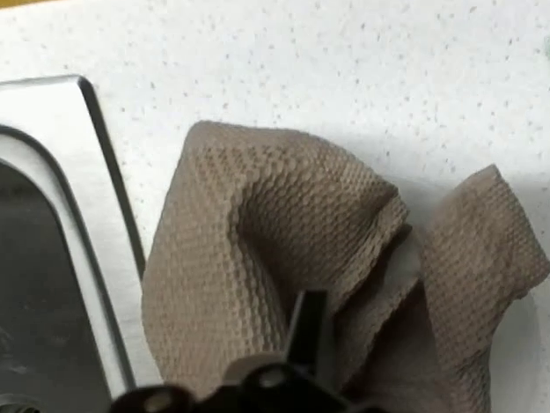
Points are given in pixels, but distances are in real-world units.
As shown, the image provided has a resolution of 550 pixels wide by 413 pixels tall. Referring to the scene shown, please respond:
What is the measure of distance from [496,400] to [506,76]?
0.214 metres

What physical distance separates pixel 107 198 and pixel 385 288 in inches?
7.65

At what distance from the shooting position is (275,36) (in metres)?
0.394

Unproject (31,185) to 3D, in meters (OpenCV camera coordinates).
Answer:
(-0.162, -0.013, 0.474)

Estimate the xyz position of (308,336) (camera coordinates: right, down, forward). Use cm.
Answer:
(0.7, 2.7, 13.1)

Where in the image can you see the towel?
(210, 229)

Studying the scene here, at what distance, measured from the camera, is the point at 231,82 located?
0.405m

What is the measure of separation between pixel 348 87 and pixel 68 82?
167 millimetres

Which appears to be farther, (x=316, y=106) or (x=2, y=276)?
(x=2, y=276)

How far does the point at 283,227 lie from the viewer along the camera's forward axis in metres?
0.307

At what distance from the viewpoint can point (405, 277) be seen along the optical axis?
336 mm

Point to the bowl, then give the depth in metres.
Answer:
(518, 360), 0.406 metres

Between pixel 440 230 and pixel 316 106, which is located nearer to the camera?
pixel 440 230

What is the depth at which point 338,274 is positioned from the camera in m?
0.322

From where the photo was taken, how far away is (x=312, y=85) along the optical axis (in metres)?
0.395

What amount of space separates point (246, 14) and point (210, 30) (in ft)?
0.078

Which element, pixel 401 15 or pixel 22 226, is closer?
pixel 401 15

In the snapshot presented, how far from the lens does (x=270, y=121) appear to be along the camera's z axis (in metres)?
0.404

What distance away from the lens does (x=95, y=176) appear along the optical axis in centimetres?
43.0
